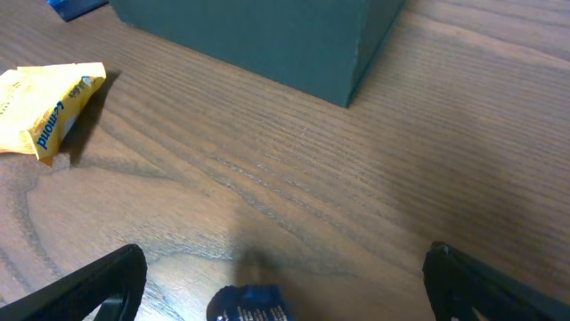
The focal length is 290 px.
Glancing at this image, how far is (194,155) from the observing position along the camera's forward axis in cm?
17.6

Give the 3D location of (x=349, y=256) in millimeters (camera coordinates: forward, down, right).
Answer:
(144, 48, 33)

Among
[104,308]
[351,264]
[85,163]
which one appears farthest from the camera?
[85,163]

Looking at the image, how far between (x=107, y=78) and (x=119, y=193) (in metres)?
0.097

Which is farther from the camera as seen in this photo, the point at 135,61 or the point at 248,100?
the point at 135,61

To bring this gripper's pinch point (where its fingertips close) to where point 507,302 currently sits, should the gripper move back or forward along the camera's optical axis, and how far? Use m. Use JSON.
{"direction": "back", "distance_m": 0.034}

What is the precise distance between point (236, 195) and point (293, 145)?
1.78 inches

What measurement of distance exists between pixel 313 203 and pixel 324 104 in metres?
0.068

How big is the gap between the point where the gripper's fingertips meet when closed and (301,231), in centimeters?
5.7

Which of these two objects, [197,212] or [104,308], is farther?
[197,212]

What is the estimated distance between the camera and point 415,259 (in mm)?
141

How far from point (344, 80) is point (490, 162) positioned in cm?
9.5

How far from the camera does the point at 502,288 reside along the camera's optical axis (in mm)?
65

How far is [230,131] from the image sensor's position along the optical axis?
183 millimetres

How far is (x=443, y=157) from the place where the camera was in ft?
0.543

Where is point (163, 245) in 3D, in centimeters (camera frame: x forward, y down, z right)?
(15.2, 4.6, -6.3)

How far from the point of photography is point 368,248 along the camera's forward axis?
14.5 cm

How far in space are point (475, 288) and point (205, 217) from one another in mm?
126

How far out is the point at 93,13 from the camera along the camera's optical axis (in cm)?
24.9

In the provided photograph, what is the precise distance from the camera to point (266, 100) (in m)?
0.193

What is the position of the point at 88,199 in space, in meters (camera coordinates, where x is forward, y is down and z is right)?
(0.167, 0.023, -0.113)

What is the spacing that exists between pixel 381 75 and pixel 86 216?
0.203 metres

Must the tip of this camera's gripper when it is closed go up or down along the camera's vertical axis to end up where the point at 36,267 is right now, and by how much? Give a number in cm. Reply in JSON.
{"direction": "down", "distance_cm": 2.2}

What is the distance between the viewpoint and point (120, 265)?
8.2cm

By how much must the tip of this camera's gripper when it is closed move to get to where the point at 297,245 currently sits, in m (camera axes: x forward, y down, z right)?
(0.053, 0.009, 0.008)

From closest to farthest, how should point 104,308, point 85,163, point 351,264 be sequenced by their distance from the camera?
point 104,308, point 351,264, point 85,163

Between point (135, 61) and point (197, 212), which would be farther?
point (135, 61)
